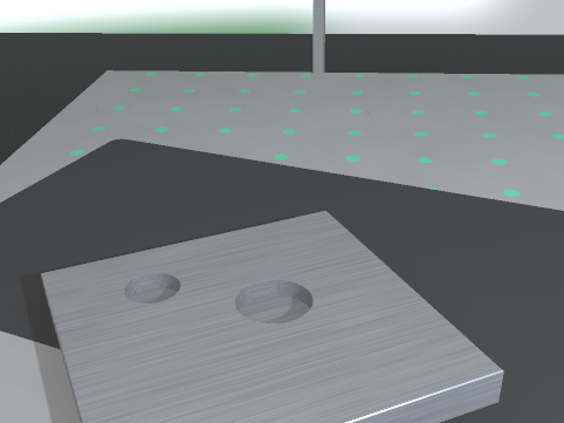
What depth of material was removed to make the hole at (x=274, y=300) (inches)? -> 0.4 in
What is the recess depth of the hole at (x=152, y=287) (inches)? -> 0.4 in
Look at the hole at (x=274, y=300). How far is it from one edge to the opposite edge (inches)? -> 1.6 in
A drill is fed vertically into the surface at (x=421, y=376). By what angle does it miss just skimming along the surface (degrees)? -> 90 deg
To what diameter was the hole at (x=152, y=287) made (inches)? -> 1.1 in
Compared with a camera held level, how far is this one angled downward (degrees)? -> 27 deg
